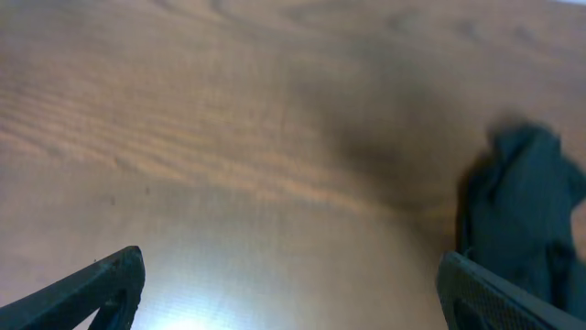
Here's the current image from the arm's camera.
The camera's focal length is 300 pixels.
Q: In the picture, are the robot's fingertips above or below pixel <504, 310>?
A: above
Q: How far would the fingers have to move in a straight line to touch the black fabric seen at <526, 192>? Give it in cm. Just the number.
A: 30.6
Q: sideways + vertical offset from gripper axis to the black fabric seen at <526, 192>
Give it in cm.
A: 23.2 right, then 7.5 down
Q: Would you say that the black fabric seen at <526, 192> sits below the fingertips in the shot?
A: no
